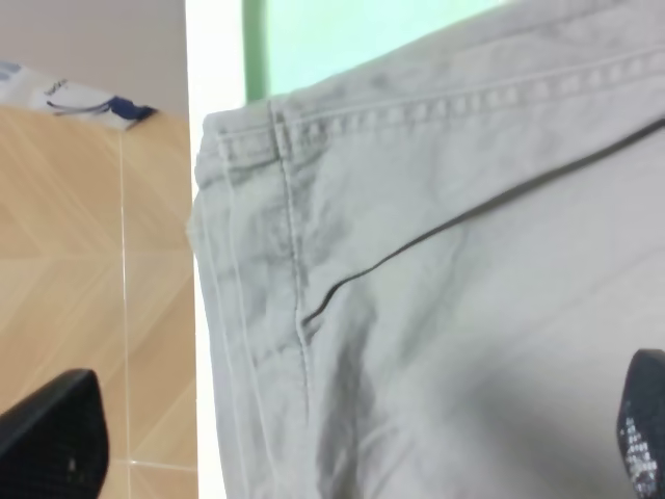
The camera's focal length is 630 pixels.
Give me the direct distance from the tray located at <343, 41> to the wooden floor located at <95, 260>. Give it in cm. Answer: Best guess: 125.2 centimetres.
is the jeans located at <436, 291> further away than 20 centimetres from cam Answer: yes
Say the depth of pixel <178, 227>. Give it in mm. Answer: 1303 millimetres, roughly.
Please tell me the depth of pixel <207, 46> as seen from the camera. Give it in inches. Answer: 11.4 inches, roughly.
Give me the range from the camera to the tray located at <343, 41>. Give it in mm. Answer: Its depth is about 260 millimetres.
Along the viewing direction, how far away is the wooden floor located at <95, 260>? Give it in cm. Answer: It's about 139.2 centimetres away.
